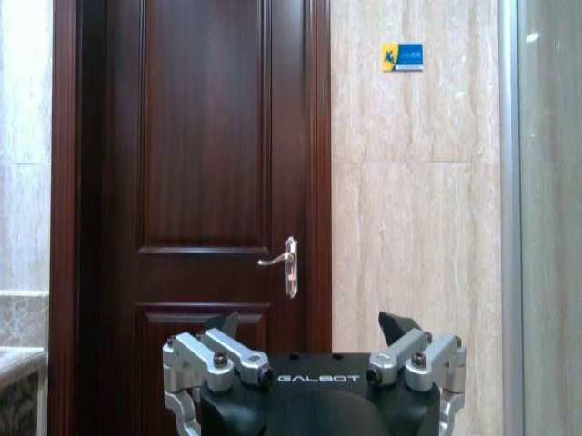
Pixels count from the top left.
> Distance from camera to the surface at column 25, row 279: does it exceed 40 centimeters? Format: JSON
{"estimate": true}
> Distance from camera to the blue wall sign at pixel column 402, row 55: does it exceed 140 centimeters? Format: JSON
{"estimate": false}
> Distance from camera to the surface at column 236, row 160: does it exceed 40 centimeters? Format: JSON
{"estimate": true}
> Distance from camera to the surface at column 270, row 259: does it exceed 200 centimeters? Format: JSON
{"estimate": false}
> Distance from camera to the surface at column 483, row 98: does it exceed 37 centimeters? Format: JSON
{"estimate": true}
> Distance from camera to the surface at column 332, row 214: does it exceed 200 centimeters? Format: JSON
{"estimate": false}
